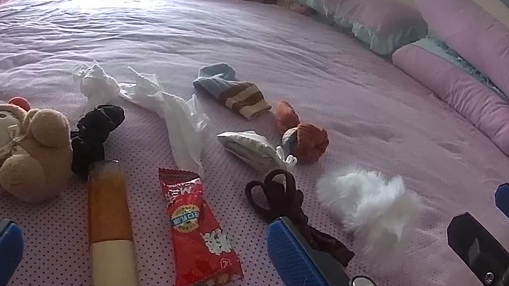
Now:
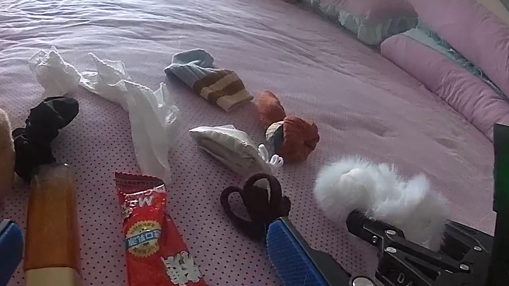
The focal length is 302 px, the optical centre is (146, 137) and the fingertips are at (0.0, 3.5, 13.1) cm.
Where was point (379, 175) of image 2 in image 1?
[367, 179]
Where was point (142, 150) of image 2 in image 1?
[179, 151]
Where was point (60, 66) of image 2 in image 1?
[103, 78]
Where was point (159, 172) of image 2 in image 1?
[194, 168]
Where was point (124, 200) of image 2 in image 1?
[168, 190]
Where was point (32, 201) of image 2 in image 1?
[89, 191]
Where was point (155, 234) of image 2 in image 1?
[195, 215]
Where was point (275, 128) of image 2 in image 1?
[290, 133]
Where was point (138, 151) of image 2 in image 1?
[175, 151]
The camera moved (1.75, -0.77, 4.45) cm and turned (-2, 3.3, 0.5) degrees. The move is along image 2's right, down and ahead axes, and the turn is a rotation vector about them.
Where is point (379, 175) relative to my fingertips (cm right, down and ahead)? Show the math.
Same point in image 1: (367, 179)
Lens distortion: too large to triangulate
Depth ≈ 17.0 cm
Right of the camera ≈ 17.0 cm
Down from the camera ≈ 2.8 cm
From the fingertips = (right, down, depth) - fingertips = (17.0, 2.8, 17.0) - (0.0, 3.5, 13.1) = (17.0, -0.7, 3.9) cm
Between the fingers? no
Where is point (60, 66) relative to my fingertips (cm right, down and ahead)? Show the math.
Same point in image 1: (103, 78)
Lens distortion: too large to triangulate
Depth ≈ 29.5 cm
Right of the camera ≈ -8.8 cm
Down from the camera ≈ -7.3 cm
From the fingertips = (right, down, depth) - fingertips = (-8.8, -7.3, 29.5) - (0.0, 3.5, 13.1) = (-8.8, -10.8, 16.4) cm
Between the fingers? no
